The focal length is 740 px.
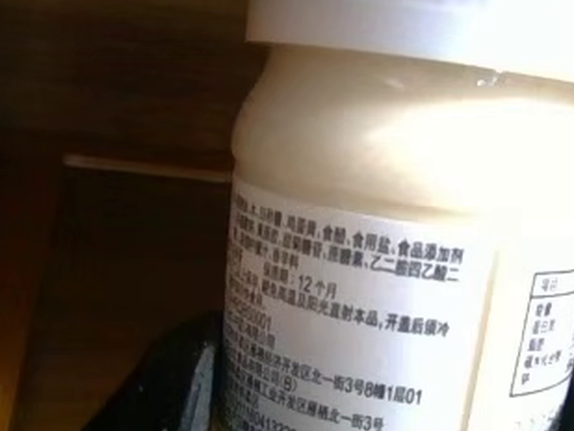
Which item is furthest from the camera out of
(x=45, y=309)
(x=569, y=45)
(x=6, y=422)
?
(x=45, y=309)

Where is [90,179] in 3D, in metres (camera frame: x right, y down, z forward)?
(-0.058, -0.010, 0.225)

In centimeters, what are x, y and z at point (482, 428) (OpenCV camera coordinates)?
(2.2, 2.5, 8.1)

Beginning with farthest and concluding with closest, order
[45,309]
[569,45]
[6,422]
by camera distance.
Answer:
[45,309] → [6,422] → [569,45]

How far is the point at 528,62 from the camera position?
73mm

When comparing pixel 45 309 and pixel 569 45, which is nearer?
pixel 569 45

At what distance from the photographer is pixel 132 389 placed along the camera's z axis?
8.4cm

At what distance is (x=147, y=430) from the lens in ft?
0.252

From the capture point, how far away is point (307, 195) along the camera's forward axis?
80mm

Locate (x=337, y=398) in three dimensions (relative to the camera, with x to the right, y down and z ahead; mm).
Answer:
(6, 21, 81)

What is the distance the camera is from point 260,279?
0.086 m

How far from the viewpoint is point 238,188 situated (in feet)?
0.298

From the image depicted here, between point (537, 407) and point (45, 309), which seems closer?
point (537, 407)

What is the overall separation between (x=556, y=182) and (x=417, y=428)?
0.031m

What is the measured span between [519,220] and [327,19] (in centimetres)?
2.9

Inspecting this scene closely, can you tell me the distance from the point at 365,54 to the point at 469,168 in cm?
1.6

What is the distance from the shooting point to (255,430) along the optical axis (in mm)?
89

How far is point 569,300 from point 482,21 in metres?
0.033

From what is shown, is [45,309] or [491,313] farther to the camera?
[45,309]

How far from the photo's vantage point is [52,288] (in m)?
0.175

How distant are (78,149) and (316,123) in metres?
0.172

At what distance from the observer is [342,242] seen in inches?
3.07
